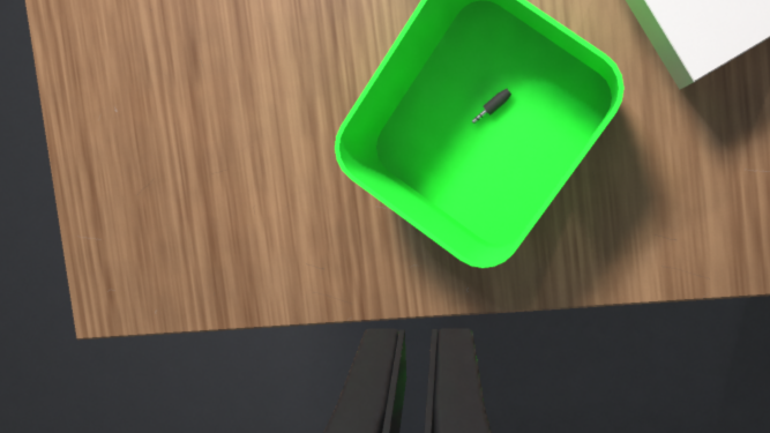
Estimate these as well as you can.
Prompt: Which way must you shift to be aligned with the surface at [696, 27]: left or right?
Response: Right

Prompt: Please estimate the fingertips' distance from the plug at [493, 104]. In cm, please.
Response: Approximately 33.2 centimetres

Prompt: Figure out the distance from the fingertips to the bin at [440, 101]. In cm, please.
Response: Approximately 34.8 centimetres

